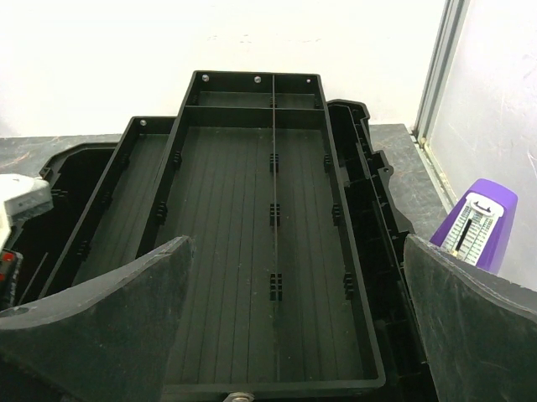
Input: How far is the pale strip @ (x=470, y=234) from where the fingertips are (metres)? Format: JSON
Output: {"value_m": 0.244}
